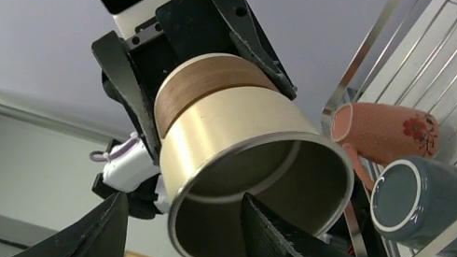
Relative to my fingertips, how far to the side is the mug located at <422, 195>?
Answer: Right: 8.0 inches.
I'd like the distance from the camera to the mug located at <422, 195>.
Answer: 12.2 inches.
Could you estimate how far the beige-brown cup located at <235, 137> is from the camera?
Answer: 5.2 inches.
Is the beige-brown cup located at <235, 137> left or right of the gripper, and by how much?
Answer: Right: 0.8 inches.
